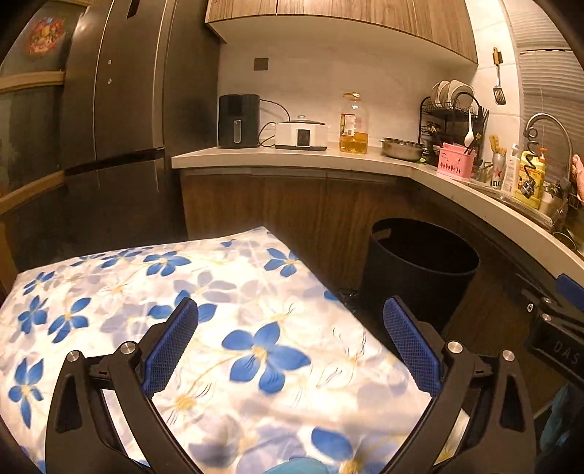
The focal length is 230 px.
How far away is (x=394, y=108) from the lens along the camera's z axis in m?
1.149

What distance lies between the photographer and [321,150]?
104.4 cm

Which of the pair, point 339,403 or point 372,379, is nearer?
point 339,403

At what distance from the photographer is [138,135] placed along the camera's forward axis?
63.9 cm

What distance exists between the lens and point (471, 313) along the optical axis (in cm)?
42.1

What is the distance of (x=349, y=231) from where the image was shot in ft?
3.065

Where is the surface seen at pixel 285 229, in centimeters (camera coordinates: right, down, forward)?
(-2.0, -3.6, 94.0)

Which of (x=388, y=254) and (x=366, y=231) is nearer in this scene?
(x=388, y=254)

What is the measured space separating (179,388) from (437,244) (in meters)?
0.532

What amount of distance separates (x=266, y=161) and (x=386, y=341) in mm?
706

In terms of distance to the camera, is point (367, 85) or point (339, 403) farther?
point (367, 85)

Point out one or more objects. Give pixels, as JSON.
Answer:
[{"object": "dark fridge", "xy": [110, 127]}]

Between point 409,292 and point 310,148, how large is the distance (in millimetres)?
875

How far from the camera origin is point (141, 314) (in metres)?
0.254

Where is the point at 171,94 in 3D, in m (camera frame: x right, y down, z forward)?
(-0.486, -0.587, 0.689)

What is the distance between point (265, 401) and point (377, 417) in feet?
0.373

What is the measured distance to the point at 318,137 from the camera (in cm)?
100.8

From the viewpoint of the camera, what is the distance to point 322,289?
0.364 metres
